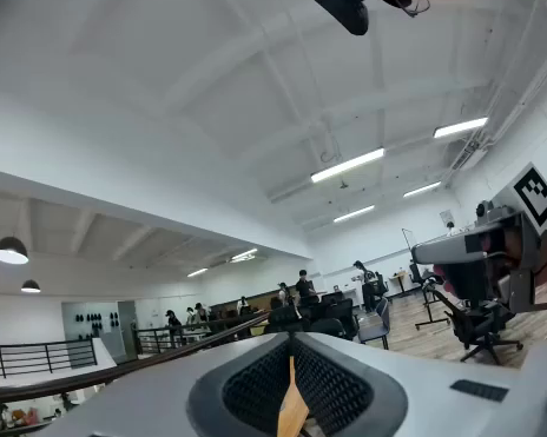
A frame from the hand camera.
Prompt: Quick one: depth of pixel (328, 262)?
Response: 5.34 m.

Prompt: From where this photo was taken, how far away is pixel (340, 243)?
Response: 5.40 m.

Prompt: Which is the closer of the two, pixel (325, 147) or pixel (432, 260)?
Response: Pixel (432, 260).

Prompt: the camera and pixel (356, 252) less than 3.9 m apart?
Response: No.

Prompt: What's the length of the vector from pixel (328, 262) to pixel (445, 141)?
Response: 4.77 m.

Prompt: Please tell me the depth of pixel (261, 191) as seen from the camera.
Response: 3.91 m.

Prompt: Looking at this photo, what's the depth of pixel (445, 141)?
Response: 3.19 m.

